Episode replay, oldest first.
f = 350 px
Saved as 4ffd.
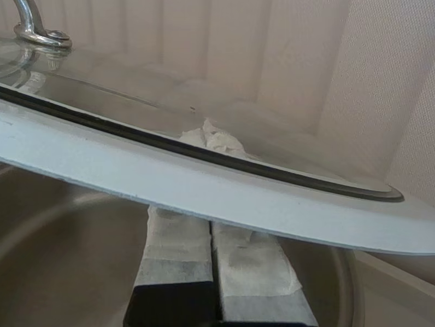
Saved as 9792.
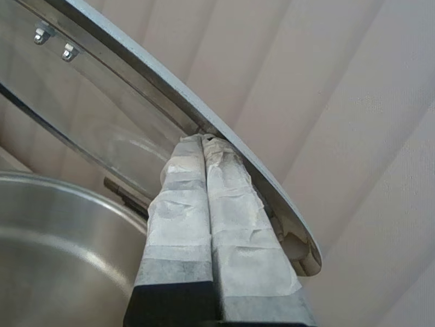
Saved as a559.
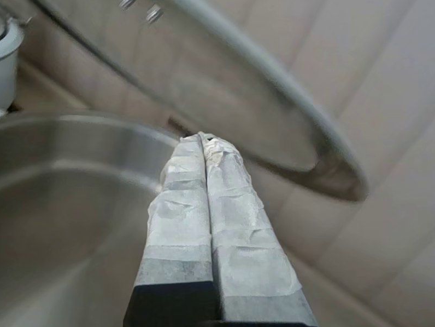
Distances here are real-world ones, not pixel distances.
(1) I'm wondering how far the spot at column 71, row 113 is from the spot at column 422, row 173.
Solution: ~390 mm
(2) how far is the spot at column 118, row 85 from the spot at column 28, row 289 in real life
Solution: ~344 mm
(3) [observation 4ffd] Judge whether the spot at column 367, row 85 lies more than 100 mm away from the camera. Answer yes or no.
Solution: yes
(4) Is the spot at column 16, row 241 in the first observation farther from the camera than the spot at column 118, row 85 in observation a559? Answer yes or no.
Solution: no
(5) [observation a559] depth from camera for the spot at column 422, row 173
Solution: ~380 mm
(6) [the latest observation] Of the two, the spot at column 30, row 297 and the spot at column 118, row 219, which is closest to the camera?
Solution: the spot at column 30, row 297
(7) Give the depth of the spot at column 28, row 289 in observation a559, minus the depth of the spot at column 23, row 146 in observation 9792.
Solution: -210 mm
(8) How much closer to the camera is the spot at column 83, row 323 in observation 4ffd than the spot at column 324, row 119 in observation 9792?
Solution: 49 mm
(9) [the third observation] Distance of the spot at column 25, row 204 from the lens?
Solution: ~377 mm
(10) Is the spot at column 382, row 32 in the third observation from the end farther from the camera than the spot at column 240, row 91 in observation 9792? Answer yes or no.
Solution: no
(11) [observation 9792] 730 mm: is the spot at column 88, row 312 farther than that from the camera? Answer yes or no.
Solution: no
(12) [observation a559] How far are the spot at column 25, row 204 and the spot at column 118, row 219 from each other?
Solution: ~109 mm
